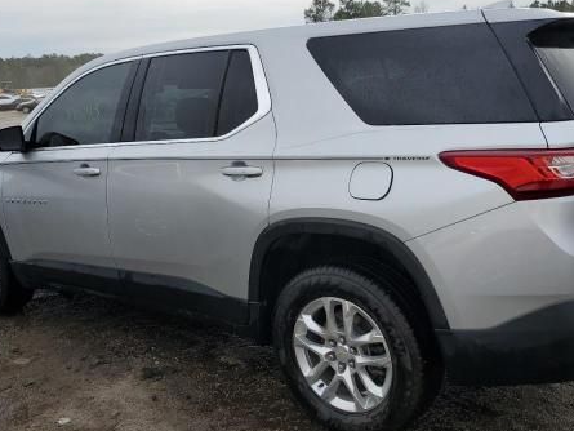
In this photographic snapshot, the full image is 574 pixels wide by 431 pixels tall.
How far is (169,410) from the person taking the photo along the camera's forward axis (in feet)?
11.3

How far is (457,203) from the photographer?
99.3 inches

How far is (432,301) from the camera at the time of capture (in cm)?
265

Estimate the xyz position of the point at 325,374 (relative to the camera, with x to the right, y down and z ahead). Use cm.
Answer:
(18, 74, 315)

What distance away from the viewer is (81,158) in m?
4.08

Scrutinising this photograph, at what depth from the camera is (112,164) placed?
3.87 meters

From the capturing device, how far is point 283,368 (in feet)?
10.6

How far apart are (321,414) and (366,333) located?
47cm

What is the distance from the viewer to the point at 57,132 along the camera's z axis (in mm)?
4388

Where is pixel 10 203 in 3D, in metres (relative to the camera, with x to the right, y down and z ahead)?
(-1.84, -0.08, 4.61)

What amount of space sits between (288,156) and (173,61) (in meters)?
1.14

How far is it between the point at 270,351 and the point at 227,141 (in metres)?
1.47

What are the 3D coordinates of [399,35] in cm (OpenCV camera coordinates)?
(47, -76, 286)

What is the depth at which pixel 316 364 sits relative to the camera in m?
3.13

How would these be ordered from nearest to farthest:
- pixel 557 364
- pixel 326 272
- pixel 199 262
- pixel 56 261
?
pixel 557 364
pixel 326 272
pixel 199 262
pixel 56 261

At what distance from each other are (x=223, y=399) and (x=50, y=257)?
5.33ft

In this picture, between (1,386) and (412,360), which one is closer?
(412,360)

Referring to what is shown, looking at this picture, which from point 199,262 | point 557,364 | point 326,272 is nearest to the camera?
point 557,364

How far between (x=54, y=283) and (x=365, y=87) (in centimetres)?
263

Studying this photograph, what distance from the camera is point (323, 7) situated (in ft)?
233

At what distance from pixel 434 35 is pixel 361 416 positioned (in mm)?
1649

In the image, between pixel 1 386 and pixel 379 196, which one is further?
pixel 1 386

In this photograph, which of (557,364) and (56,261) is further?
(56,261)
